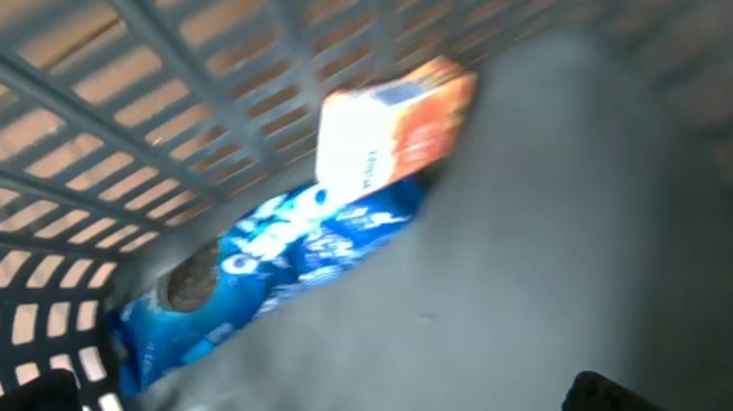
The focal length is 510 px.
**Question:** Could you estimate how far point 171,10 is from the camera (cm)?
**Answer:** Point 171,10 lies at roughly 13.2 centimeters from the camera.

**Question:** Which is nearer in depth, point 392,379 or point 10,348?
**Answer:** Comparing point 392,379 and point 10,348, the smaller distance from the camera belongs to point 10,348.

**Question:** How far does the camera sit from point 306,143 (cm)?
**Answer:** From where the picture was taken, point 306,143 is about 26.9 centimeters away.

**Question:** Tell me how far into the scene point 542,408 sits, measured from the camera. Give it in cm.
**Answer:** Seen from the camera, point 542,408 lies at a depth of 28.5 centimeters.

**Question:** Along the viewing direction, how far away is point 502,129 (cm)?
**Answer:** By my estimate, point 502,129 is 30.9 centimeters from the camera.

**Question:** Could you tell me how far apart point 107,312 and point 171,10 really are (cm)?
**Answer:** Point 107,312 and point 171,10 sit about 21.6 centimeters from each other.

